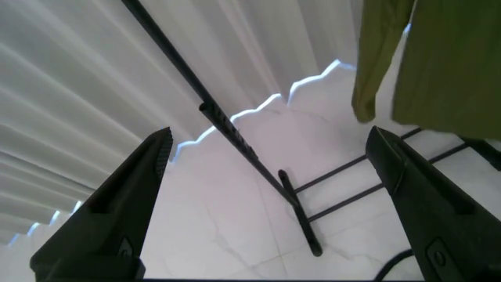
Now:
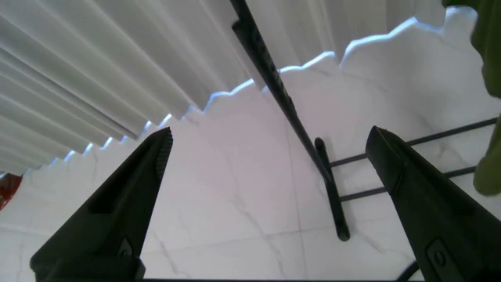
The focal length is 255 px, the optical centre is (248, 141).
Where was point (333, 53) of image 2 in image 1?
[279, 95]
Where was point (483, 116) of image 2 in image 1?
[400, 132]
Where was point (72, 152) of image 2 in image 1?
[36, 224]
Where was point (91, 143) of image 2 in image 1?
[58, 211]
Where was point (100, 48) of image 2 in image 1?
[67, 120]
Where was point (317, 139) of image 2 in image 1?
[280, 171]
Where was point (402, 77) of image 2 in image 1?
[338, 108]
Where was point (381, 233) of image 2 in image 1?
[346, 242]
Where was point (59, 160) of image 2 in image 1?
[20, 235]
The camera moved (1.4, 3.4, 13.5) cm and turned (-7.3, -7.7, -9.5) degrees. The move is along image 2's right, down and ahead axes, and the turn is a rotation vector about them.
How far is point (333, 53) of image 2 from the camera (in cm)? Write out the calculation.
Same point in image 1: (279, 95)
Lens distortion: small
Without the rotation = (279, 95) rotated by (7.3, 7.7, 9.5) degrees = (327, 68)
Shift in y = 68 - 53 = 15 px
Pixels from centre = 68 - 141 = -73 px
Depth = (focal length * move down - pixels from centre * move ahead) / shift = (255 * 3.4 - (-73) * 13.5) / 15 = (867 - (-985.5)) / 15 = 1852.5 / 15 = 123.5 cm
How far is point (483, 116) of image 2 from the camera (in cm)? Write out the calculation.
Same point in image 1: (400, 132)
Lens distortion: small
Without the rotation = (400, 132) rotated by (7.3, 7.7, 9.5) degrees = (454, 128)
Shift in x = 454 - 483 = -29 px
Pixels from centre = 454 - 248 = 206 px
Depth = (focal length * move right - pixels from centre * move ahead) / shift = (255 * 1.4 - 206 * 13.5) / (-29) = (357 - 2781) / (-29) = -2424 / (-29) = 83.6 cm
